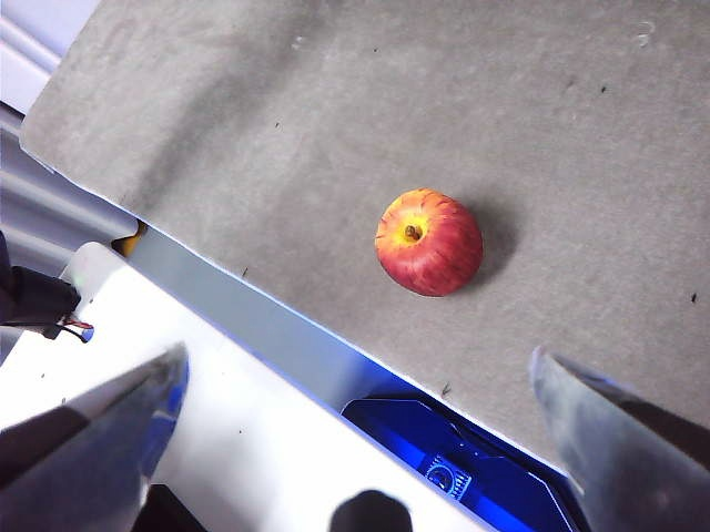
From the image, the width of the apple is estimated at 7.4 cm.
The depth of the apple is 32.0 cm.
